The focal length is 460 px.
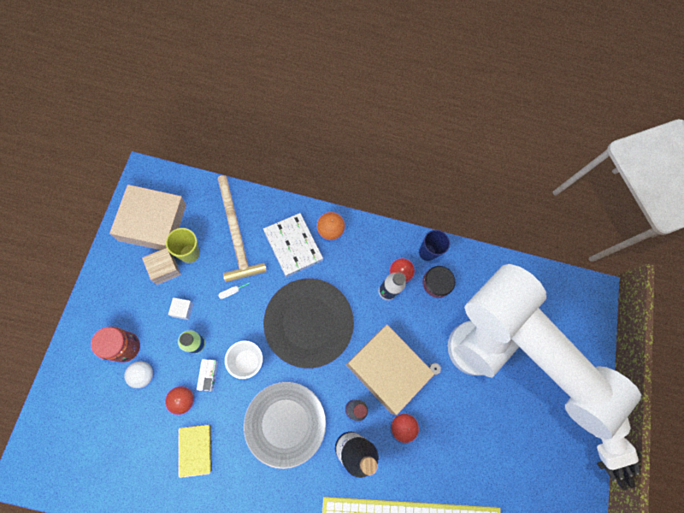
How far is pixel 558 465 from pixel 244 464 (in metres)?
0.792

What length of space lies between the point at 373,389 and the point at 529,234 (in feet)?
4.976

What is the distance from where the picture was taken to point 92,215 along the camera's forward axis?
209.0cm

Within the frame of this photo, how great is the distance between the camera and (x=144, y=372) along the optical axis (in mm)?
1083

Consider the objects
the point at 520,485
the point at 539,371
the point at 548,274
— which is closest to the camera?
the point at 520,485

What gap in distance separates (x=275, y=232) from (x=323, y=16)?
1.813 metres

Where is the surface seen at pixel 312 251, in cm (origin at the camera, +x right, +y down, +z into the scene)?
(-8.0, -1.3, 123.9)

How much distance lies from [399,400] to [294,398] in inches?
10.29

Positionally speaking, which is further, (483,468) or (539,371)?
(539,371)

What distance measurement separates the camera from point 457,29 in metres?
2.609

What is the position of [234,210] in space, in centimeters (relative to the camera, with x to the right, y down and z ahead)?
(-29.6, -12.6, 126.2)

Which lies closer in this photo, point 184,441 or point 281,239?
point 184,441

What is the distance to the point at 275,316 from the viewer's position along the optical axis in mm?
1197

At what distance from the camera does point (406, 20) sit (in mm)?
2589

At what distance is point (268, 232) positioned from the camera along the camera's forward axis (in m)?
1.241

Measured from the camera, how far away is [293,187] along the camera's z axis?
2.229 meters

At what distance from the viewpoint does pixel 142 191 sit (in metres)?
1.204
